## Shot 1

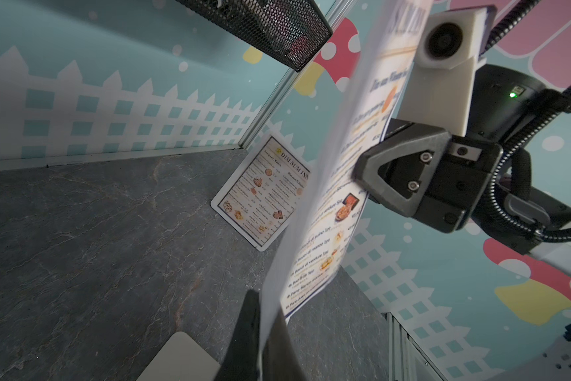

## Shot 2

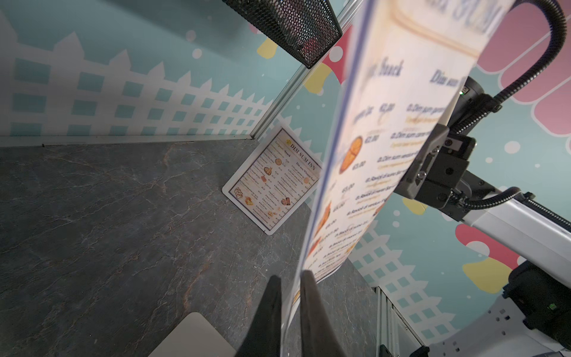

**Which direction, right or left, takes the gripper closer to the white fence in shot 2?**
Left

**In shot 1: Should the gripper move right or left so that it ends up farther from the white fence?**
Right

